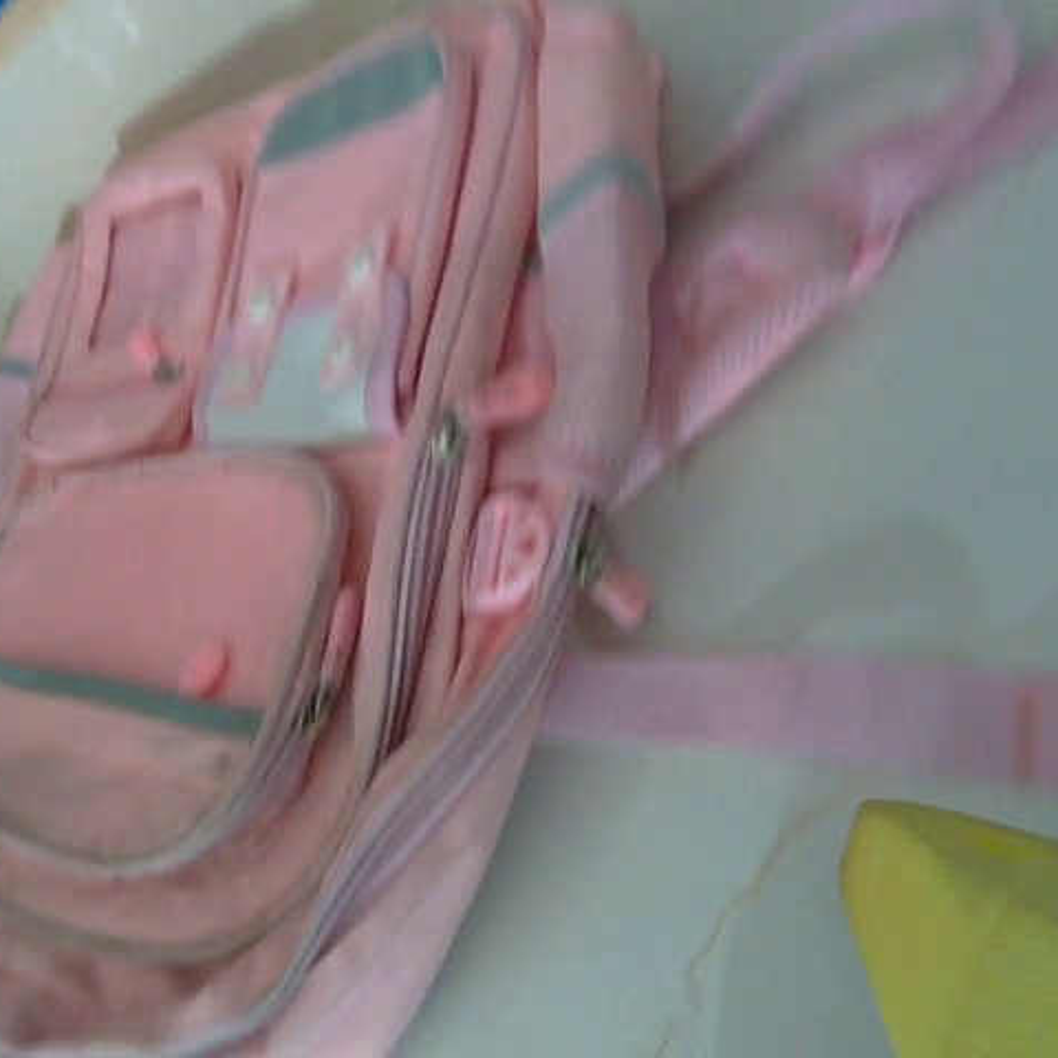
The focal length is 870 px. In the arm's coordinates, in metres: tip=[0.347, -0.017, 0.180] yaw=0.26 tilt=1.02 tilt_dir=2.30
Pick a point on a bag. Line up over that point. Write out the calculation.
Bag: at (347, 364)
Spot straight below the gripper: (802, 869)
Offset right in the picture ≈ -0.108 m
Offset up in the picture ≈ 0.159 m
Picture right, in the arm's axes = (cos(yaw), sin(yaw)) = (cos(0.26), sin(0.26)) = (0.966, 0.257)
Picture up, in the arm's axes = (-sin(yaw), cos(yaw)) = (-0.257, 0.966)
Move = offset right × picture right + offset up × picture up = -0.108 × (0.966, 0.257) + 0.159 × (-0.257, 0.966) = (-0.145, 0.126) m
Target = tip + move = (0.347, -0.017) + (-0.145, 0.126) = (0.202, 0.109) m
Length of the move = √((-0.145)² + 0.126²) = 0.192 m
Lined up before moving (within 0.02 m)? 0.192 ≥ 0.02, so no
